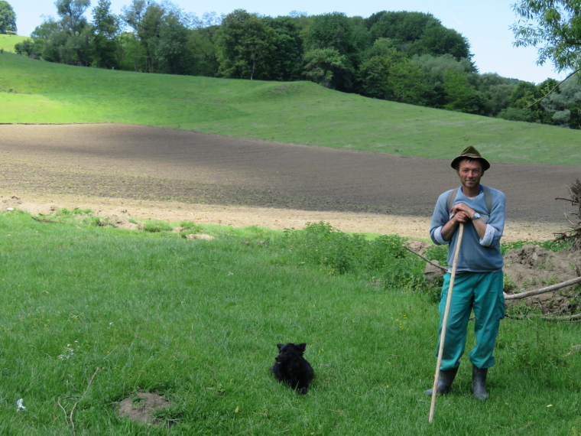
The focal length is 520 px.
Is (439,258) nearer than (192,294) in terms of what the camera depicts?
No

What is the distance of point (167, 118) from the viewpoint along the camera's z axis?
168 feet

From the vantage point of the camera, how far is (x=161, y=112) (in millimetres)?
53312

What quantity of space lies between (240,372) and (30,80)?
66.7 metres

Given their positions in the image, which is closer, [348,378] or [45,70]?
[348,378]

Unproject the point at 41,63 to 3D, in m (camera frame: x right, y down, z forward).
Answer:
(-35.37, -22.01, 74.06)

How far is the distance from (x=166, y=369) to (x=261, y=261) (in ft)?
17.8

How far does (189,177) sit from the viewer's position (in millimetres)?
27719

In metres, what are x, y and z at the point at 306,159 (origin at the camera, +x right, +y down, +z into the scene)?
(1.12, -4.17, 37.19)

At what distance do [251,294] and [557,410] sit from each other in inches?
169

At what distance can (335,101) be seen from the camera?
6391 centimetres

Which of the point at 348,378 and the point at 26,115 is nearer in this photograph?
the point at 348,378

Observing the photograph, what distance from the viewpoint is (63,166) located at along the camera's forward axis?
1068 inches

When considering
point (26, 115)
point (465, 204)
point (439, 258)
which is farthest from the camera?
point (26, 115)

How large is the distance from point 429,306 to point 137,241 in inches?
249

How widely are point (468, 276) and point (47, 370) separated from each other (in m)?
3.81

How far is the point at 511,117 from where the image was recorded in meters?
75.8

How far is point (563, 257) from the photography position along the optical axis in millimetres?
8492

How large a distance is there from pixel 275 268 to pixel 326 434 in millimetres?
5485

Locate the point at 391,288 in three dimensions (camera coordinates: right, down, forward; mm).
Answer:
(1754, 1225, 9023)

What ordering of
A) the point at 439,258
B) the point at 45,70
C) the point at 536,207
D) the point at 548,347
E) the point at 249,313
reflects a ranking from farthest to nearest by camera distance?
the point at 45,70
the point at 536,207
the point at 439,258
the point at 249,313
the point at 548,347

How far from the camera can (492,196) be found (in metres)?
4.70

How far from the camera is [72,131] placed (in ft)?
133
